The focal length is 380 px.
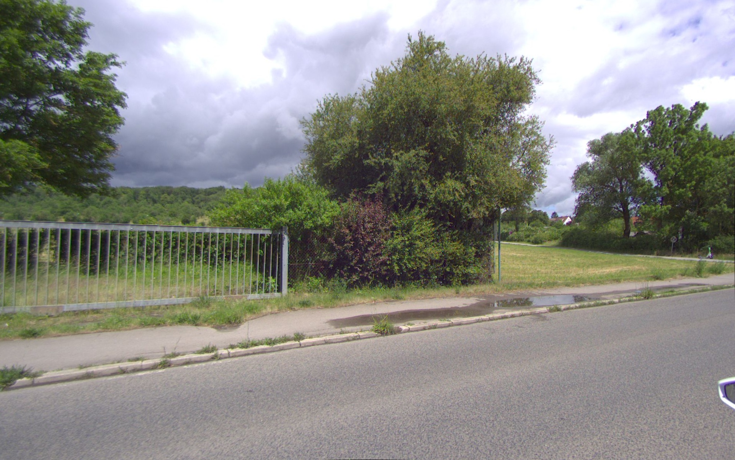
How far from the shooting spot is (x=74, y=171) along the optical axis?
15.2 meters

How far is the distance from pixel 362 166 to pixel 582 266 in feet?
55.7

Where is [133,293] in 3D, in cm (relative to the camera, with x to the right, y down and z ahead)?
(-601, 147, 958)

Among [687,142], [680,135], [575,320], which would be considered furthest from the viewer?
[687,142]

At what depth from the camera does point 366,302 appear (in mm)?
8739

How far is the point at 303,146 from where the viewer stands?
1394cm

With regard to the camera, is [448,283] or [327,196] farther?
[327,196]

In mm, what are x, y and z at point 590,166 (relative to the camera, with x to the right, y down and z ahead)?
(29152, -8389, 49972)

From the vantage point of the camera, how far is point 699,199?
42838mm

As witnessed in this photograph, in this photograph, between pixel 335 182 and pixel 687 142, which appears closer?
pixel 335 182

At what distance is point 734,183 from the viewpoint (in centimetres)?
3515

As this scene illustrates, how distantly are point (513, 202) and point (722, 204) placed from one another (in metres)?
35.4

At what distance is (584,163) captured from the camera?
5387 centimetres

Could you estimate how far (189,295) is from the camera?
8464 mm

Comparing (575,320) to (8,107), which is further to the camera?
(8,107)

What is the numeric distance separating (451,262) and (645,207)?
3833 centimetres

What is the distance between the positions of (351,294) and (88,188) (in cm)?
1342

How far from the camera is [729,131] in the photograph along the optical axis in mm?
47848

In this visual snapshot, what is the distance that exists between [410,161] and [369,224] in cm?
279

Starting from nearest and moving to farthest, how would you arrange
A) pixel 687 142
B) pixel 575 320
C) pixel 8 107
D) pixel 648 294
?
pixel 575 320, pixel 648 294, pixel 8 107, pixel 687 142

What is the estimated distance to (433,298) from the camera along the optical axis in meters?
9.43

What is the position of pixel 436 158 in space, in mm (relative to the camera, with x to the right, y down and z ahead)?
(2031, -2177, 11580)

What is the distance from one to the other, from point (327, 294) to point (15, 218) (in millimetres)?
6164
